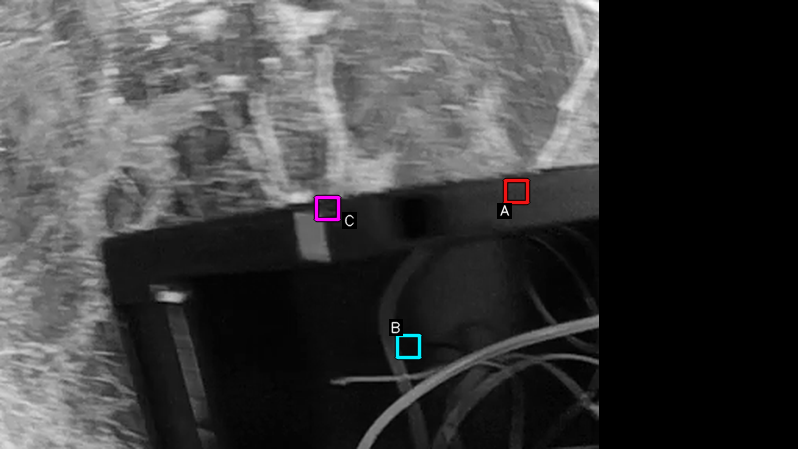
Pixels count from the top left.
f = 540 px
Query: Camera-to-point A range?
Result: It's 3.4 inches away.
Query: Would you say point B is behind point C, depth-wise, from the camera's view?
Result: yep
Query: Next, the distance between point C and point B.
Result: Roughly 3.8 inches in a straight line.
